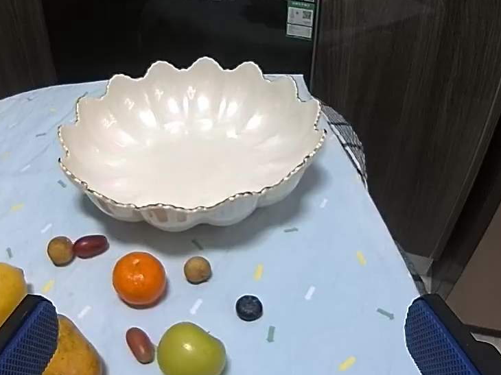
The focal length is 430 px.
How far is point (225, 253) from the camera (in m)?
0.39
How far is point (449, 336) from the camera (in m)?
0.08
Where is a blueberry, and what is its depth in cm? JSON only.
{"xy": [250, 309], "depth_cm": 32.7}
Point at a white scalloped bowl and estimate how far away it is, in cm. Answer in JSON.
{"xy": [173, 149], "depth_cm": 50.4}
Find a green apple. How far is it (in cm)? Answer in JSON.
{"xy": [189, 356], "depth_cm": 26.3}
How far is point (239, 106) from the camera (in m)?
0.54
